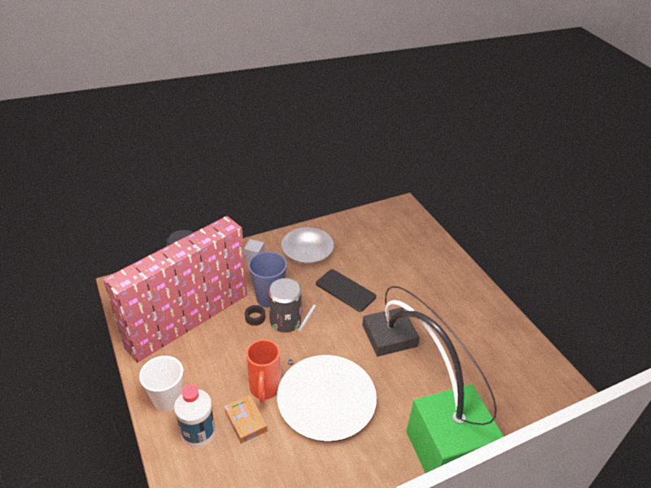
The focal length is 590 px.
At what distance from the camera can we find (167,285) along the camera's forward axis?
1.209m

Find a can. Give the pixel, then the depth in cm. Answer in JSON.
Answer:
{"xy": [285, 305], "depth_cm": 127.6}

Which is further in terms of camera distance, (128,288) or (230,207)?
(230,207)

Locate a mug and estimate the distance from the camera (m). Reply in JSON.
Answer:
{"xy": [264, 372], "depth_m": 1.149}

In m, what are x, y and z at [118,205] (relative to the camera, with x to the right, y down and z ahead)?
(-0.977, -0.182, 2.761)

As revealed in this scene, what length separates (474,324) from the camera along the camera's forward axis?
1380mm

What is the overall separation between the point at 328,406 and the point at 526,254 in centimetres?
167.8

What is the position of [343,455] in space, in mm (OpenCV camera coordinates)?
(35, 407, 1123)

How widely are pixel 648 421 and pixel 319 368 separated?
4.482ft

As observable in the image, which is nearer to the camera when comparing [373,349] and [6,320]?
[373,349]

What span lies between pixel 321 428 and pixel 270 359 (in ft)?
0.574

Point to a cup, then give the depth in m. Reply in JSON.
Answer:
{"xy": [266, 268], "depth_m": 1.402}

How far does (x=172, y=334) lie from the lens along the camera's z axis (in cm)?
130.2

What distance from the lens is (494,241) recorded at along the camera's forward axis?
265.7 cm

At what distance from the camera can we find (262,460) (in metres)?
1.110

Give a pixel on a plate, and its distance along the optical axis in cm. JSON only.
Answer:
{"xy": [326, 398], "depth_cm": 121.3}

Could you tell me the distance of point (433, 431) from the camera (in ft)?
3.406

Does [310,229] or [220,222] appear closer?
[220,222]

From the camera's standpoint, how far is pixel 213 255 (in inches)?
49.70

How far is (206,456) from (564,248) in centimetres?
204.0

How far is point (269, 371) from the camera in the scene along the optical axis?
115.0 centimetres
